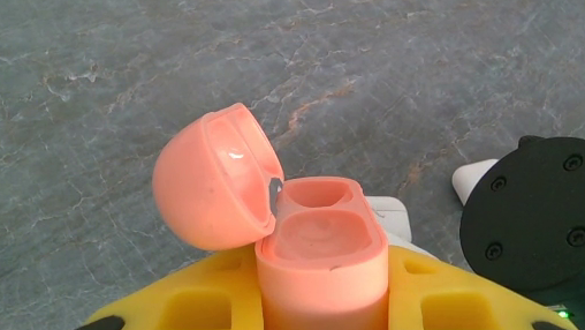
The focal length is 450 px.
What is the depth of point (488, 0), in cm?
59.4
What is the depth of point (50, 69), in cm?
34.4
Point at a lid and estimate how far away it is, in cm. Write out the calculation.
Position in the image: (217, 172)
Edges: (189, 125), (248, 243)
Size in pixels = √((248 - 189)² + (243 - 125)²) = 132 px
True size ≈ 1.9 cm
Distance from the camera = focal length · true size / size in pixels = 450 · 1.9 / 132 = 6.5 cm
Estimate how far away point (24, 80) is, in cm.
33.3
